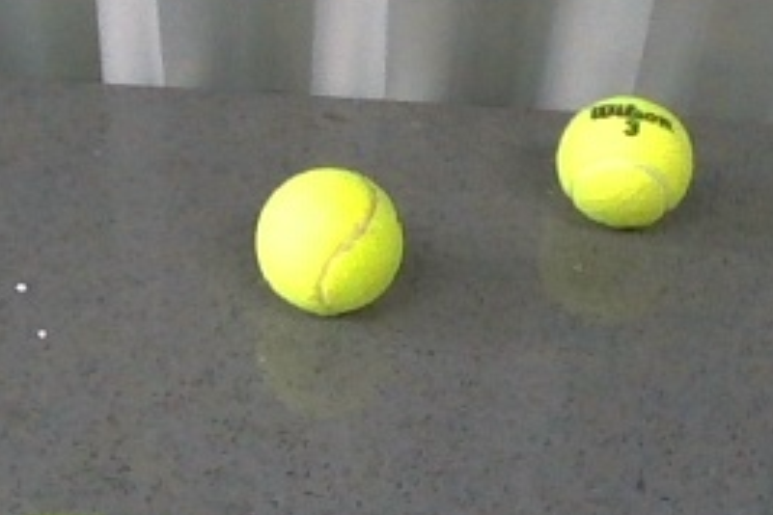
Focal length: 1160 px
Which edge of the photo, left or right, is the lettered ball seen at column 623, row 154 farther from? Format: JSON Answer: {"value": "left"}
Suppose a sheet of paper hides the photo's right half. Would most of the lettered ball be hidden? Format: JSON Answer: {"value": "yes"}
